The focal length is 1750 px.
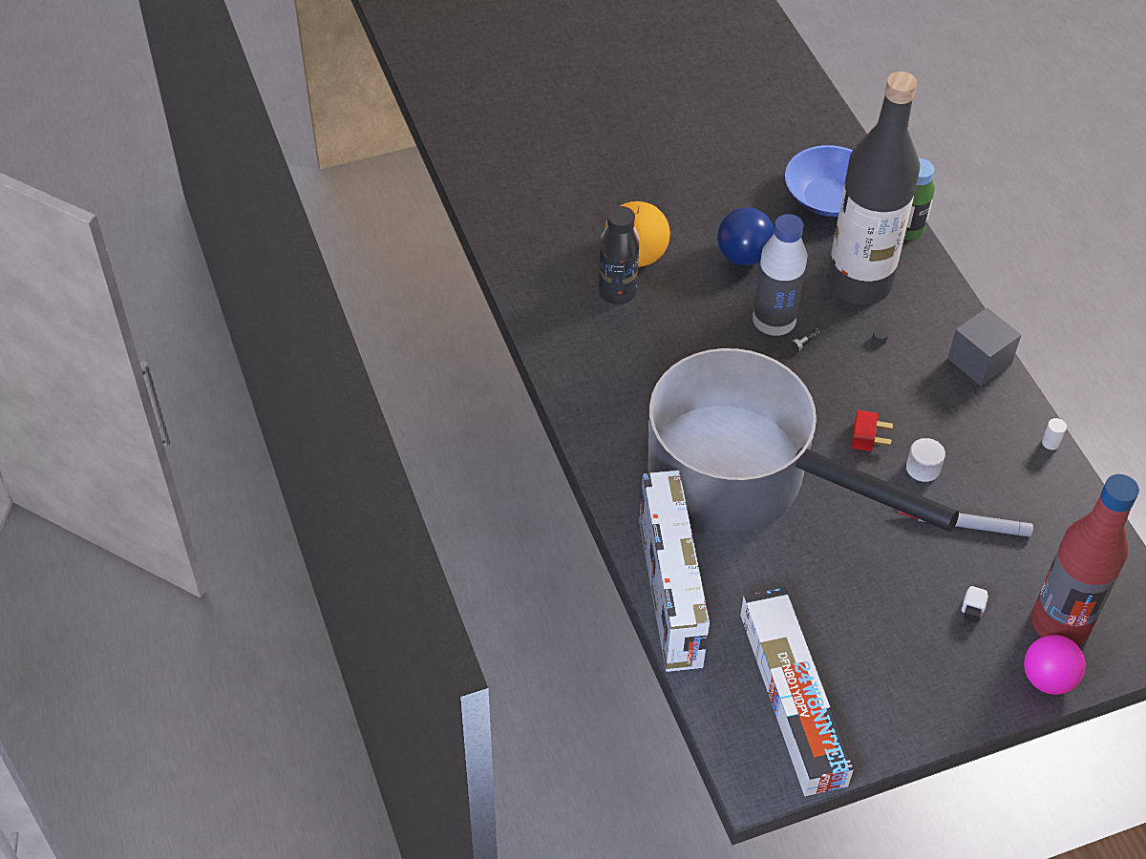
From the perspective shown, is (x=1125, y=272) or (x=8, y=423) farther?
(x=1125, y=272)

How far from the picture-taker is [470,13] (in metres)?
2.298

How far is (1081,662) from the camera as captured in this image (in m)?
1.664

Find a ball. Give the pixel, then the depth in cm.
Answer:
(744, 236), 198.2 cm

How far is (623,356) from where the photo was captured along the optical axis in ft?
6.389

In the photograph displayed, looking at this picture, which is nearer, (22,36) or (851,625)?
(851,625)

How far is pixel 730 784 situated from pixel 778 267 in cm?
56.9

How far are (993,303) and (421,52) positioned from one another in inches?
45.15

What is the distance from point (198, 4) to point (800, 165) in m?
0.766

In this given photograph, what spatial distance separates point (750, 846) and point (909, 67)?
62.99 inches

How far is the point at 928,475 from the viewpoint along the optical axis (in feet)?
6.032

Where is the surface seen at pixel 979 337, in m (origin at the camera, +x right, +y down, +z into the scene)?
(0.443, -0.101, 1.904)

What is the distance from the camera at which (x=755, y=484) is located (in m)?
1.740

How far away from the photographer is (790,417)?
1.855 metres

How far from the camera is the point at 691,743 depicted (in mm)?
1668

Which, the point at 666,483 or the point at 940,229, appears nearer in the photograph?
the point at 666,483

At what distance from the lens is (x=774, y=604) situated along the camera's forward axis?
5.609 feet

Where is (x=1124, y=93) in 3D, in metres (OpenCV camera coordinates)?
(1.020, -0.622, 3.229)

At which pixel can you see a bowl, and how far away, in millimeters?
[818,178], 2115 millimeters
